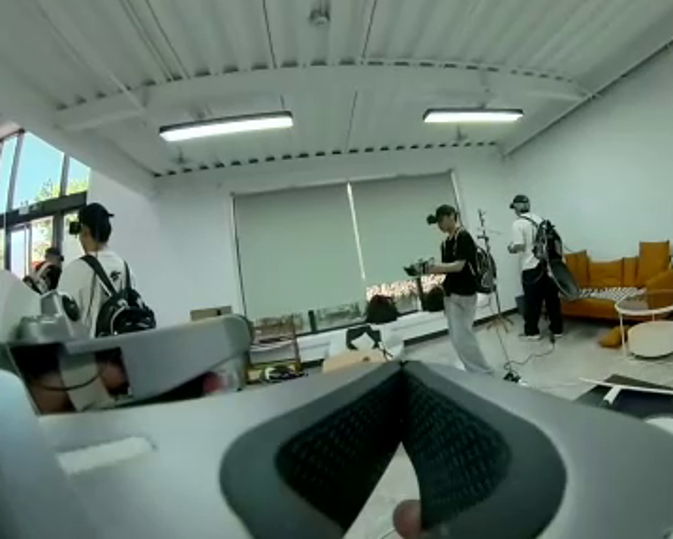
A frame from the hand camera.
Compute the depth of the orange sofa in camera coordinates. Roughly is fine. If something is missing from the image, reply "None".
6 ft.
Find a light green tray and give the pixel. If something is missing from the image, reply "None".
None
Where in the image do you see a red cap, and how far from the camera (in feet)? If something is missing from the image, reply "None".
None
